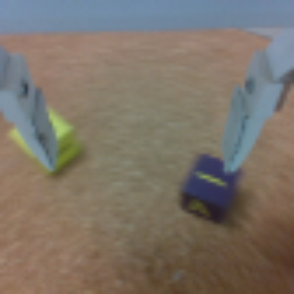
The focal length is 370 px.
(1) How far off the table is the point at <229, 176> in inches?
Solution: Approximately 1.4 inches.
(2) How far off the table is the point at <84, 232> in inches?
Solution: Approximately 0.0 inches.
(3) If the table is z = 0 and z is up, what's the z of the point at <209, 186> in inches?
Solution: Approximately 1.4 inches.
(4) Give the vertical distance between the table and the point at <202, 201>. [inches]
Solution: Approximately 1.2 inches.
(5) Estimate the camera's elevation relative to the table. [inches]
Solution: Approximately 10.9 inches.
